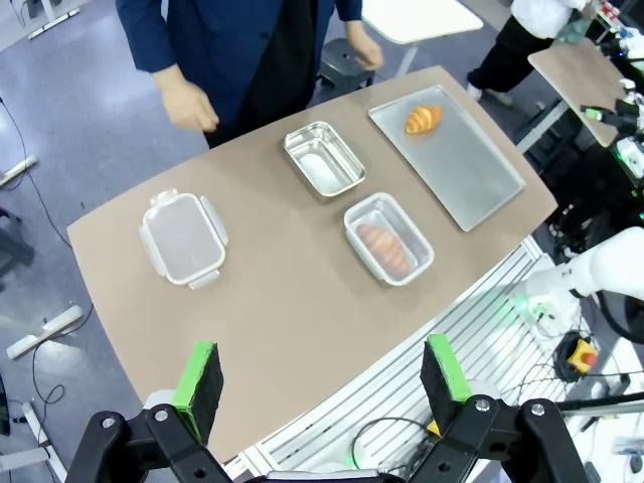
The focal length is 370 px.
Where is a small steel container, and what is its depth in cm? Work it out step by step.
Pixel: (329, 168)
Edge pixels: (300, 129), (346, 190)
Span in pixels = sqrt((346 - 300)**2 + (190 - 129)**2) = 76 px
Real span ~ 18.0 cm
Distance from the camera = focal length * real span / span in pixels = 370 * 18.0 / 76 = 87.6 cm
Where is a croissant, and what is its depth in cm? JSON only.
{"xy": [424, 120], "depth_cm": 90.7}
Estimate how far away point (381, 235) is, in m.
0.782
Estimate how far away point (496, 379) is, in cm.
87.4
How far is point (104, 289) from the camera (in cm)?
65.7
